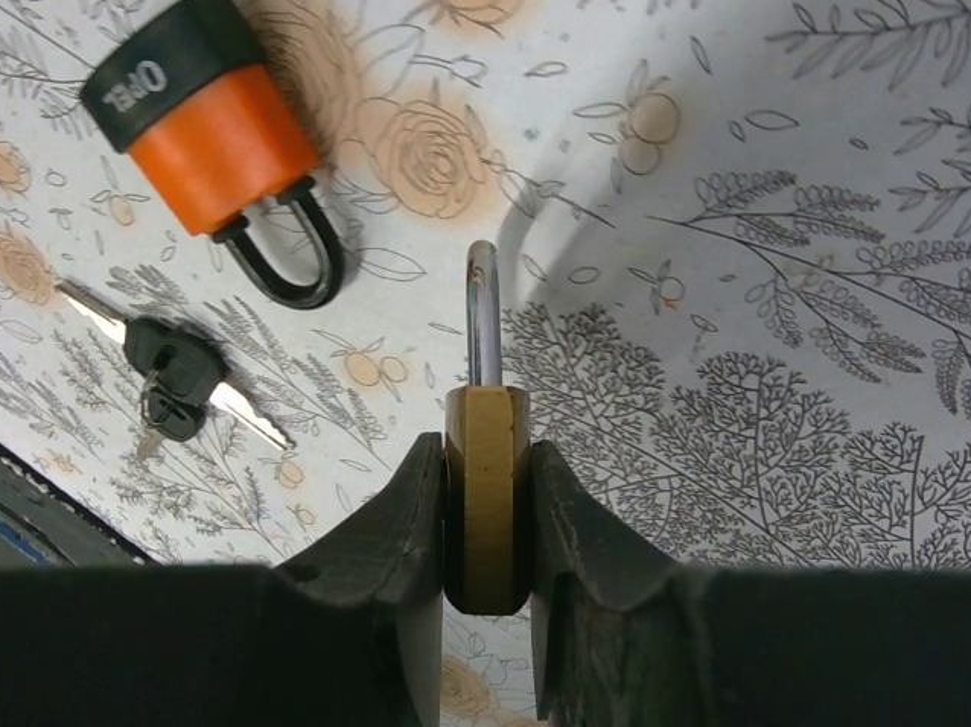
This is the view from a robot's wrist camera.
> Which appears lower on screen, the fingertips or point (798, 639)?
point (798, 639)
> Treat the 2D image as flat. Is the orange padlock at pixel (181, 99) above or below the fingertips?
above
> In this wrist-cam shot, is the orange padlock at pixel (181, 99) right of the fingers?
nope
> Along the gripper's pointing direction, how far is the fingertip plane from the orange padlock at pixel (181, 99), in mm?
56
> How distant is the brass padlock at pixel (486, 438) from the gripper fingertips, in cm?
3.5
